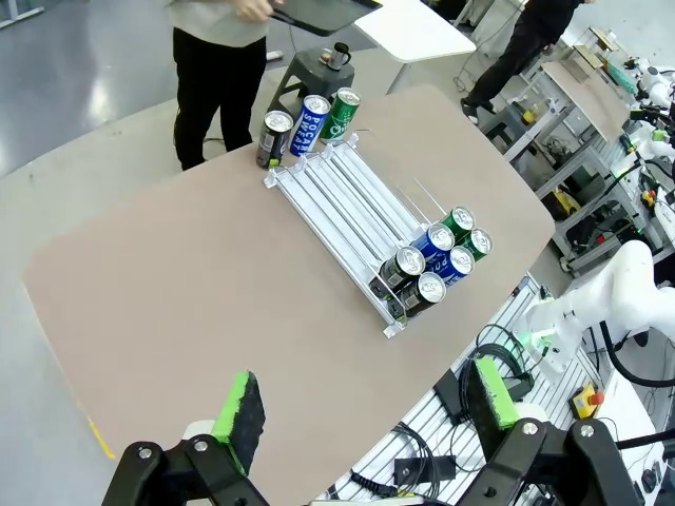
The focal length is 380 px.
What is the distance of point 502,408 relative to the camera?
98mm

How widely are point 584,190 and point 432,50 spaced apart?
6.410 ft

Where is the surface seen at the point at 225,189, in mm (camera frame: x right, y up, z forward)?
(-207, 126, 683)

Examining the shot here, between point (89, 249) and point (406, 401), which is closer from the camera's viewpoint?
point (89, 249)

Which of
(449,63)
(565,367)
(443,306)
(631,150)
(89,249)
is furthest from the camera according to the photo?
(449,63)

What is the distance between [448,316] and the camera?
73.5cm

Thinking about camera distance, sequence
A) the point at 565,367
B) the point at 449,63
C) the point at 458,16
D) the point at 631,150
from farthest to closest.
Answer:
the point at 458,16 > the point at 449,63 > the point at 631,150 > the point at 565,367

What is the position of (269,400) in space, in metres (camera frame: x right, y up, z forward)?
(-0.104, -0.221, 0.556)

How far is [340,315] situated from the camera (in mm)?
658

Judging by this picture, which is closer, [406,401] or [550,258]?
[406,401]

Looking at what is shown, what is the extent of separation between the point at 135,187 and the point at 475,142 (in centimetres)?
144.5

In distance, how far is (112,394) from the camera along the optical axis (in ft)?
1.56

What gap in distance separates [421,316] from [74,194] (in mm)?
1605

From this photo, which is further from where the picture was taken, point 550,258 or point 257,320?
point 550,258

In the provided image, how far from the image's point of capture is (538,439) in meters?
0.08

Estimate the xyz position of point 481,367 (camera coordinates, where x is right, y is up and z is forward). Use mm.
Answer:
(48, -37, 117)

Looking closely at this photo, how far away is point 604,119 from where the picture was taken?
178.5 cm

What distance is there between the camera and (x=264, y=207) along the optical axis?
0.70m

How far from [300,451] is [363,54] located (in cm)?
293.4

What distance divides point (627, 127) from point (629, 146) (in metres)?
0.31

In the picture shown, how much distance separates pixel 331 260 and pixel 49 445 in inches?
51.16

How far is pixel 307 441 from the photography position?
0.55 m

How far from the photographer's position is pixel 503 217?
92.9 cm
